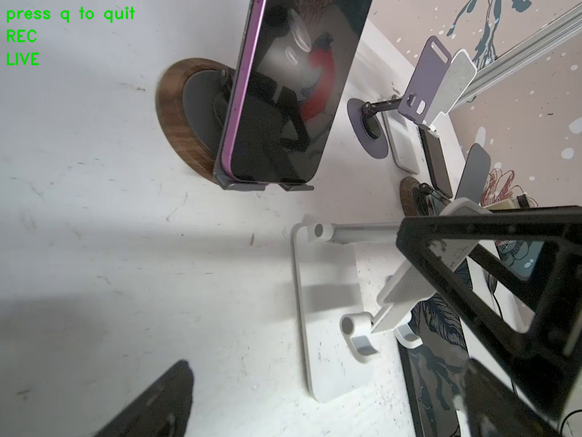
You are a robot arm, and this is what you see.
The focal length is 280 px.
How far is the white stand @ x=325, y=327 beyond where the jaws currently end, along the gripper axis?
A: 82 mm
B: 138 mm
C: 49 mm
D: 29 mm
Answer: A: 82 mm
